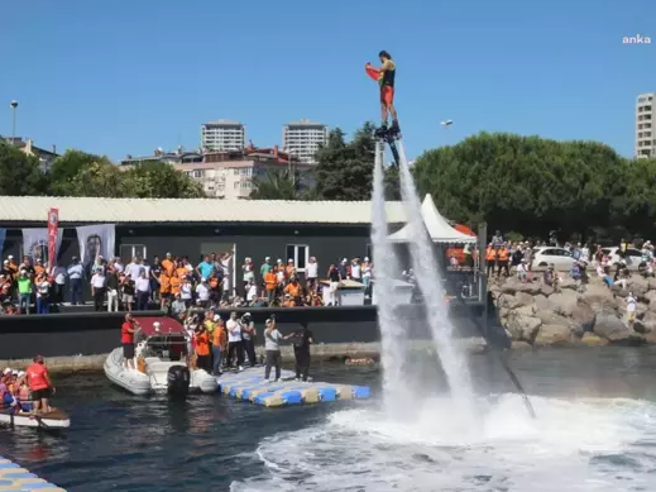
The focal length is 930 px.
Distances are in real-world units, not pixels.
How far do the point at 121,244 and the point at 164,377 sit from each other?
10940 mm

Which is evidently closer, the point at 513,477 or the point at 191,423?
the point at 513,477

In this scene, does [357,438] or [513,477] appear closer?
[513,477]

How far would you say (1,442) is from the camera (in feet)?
81.0

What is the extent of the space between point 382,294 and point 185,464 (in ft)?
24.0

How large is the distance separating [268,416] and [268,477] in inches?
289

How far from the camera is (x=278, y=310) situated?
132 ft

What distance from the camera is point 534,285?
169 ft

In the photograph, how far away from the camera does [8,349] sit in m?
35.4

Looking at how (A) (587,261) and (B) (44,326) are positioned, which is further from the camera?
(A) (587,261)

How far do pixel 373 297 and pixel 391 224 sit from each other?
4.56 m

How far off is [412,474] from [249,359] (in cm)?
1751

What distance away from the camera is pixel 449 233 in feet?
143

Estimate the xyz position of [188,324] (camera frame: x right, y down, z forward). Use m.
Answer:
(-5.26, 2.97, 35.28)

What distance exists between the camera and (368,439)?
80.1 ft

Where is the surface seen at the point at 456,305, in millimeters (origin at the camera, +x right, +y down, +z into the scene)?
(5962, 2748, 43280)

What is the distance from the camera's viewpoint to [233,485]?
20.6m

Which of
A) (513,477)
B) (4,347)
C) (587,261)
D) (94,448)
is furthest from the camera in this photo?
(587,261)

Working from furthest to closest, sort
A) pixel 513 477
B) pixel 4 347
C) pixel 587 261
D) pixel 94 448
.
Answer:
pixel 587 261 → pixel 4 347 → pixel 94 448 → pixel 513 477

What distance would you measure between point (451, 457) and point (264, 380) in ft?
41.2

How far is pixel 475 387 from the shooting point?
111 ft

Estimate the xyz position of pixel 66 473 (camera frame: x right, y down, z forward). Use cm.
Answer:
(-609, 529, 2164)

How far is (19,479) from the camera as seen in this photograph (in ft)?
62.1
